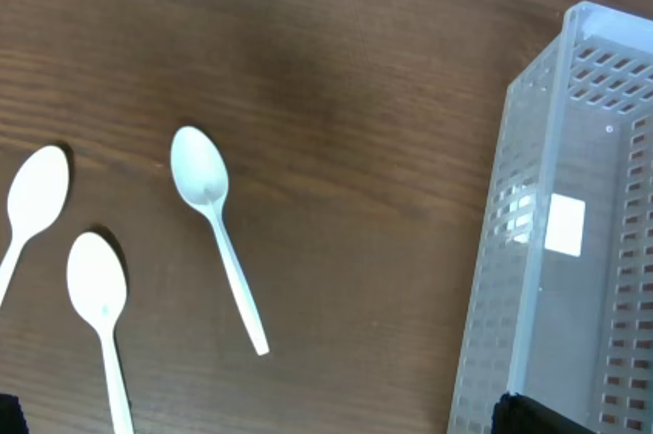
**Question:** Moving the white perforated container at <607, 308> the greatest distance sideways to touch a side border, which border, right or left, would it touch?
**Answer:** left

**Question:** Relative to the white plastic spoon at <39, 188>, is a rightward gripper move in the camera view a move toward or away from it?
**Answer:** away from

